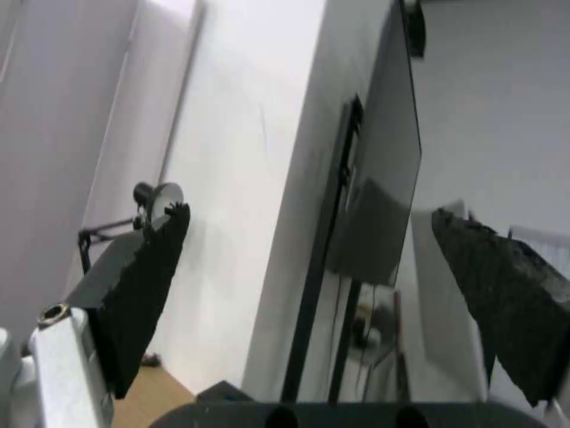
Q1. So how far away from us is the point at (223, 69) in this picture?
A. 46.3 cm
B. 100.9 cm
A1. B. 100.9 cm

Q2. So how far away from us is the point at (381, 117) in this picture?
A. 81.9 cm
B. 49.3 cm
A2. A. 81.9 cm

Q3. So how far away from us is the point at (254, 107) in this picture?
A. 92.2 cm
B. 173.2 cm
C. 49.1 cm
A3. A. 92.2 cm

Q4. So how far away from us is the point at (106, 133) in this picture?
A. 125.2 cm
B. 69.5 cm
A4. A. 125.2 cm

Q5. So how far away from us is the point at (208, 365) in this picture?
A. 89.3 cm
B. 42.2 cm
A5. A. 89.3 cm

